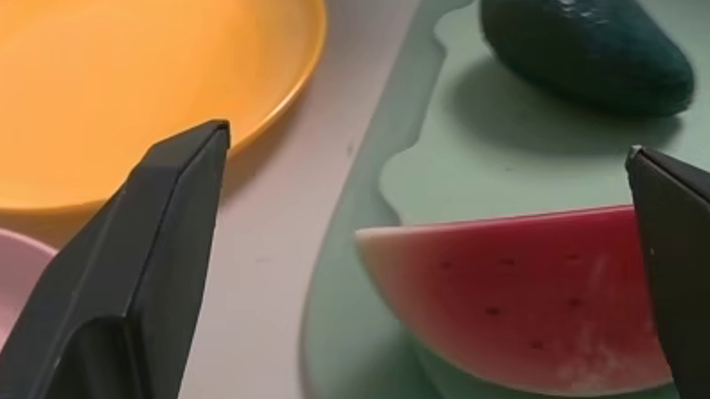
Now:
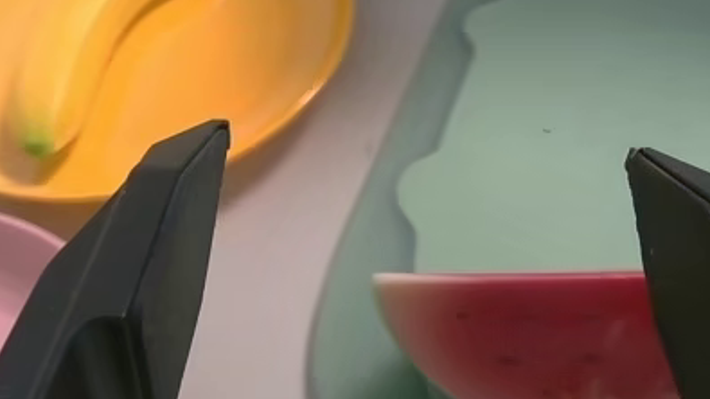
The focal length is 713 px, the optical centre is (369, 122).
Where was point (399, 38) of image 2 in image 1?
[374, 47]
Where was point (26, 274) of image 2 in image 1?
[15, 285]
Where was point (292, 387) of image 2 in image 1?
[286, 372]
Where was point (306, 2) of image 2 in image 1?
[282, 19]
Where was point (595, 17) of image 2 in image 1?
hidden
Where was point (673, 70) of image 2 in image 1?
hidden
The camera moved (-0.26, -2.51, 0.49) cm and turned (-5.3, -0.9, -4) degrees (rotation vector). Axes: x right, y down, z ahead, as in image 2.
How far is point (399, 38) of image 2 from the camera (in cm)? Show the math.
Same point in image 1: (374, 47)
Lens distortion: small
With the camera's turn undone = (374, 47) rotated by (5.3, 0.9, 4) degrees = (393, -20)
Parallax in y = -20 − 38 = -58 px
Pixels from centre = -20 − 122 = -142 px
Depth = (focal length × move down − pixels from centre × move ahead) ÷ parallax = (713 × (-2.51) − (-142) × 0.49) ÷ (-58) = (-1789.63 − (-69.58)) ÷ (-58) = -1720.05 ÷ (-58) = 29.7 cm
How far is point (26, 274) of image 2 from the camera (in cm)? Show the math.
Same point in image 1: (15, 285)
Lens distortion: small
With the camera's turn undone = (15, 285) rotated by (5.3, 0.9, 4) degrees = (26, 192)
Parallax in y = 192 − 274 = -82 px
Pixels from centre = 192 − 122 = 70 px
Depth = (focal length × move down − pixels from centre × move ahead) ÷ parallax = (713 × (-2.51) − 70 × 0.49) ÷ (-82) = (-1789.63 − 34.3) ÷ (-82) = -1823.93 ÷ (-82) = 22.2 cm
